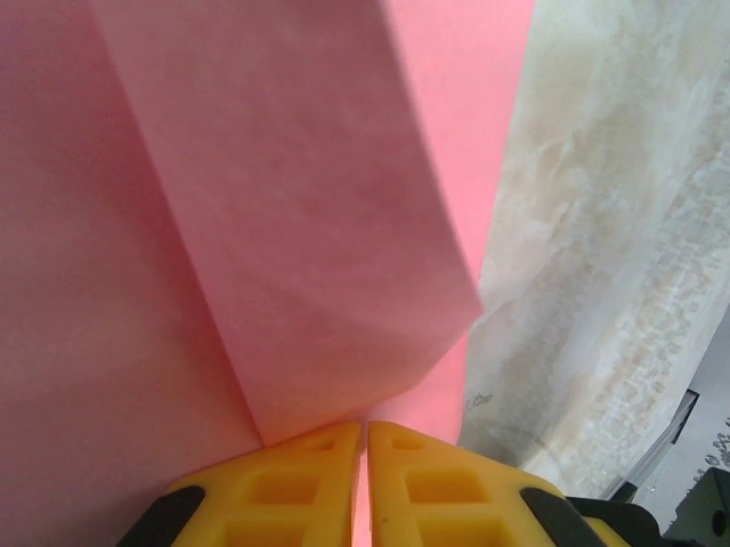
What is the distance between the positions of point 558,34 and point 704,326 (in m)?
0.39

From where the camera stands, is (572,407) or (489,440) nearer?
(489,440)

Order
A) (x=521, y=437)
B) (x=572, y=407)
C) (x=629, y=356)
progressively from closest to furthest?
(x=521, y=437), (x=572, y=407), (x=629, y=356)

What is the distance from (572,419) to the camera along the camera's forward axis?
202mm

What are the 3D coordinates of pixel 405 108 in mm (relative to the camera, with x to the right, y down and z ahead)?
(7, -23, 62)

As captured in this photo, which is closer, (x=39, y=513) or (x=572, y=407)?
(x=39, y=513)

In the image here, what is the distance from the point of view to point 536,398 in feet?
0.52

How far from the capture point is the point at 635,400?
0.29 metres

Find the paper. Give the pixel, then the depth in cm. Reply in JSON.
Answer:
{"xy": [309, 228], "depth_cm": 6.0}

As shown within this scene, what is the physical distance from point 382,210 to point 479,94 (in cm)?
2.9

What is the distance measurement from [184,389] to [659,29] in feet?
0.45

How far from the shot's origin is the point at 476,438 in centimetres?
13.6

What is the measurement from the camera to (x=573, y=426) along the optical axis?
20.9 centimetres

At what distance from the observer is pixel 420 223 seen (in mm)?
74

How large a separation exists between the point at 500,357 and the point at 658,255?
119mm

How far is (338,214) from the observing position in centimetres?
6.2

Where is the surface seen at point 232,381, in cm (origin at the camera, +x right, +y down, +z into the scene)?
(-1.8, 1.5, 6.4)

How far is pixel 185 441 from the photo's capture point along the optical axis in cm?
6.2
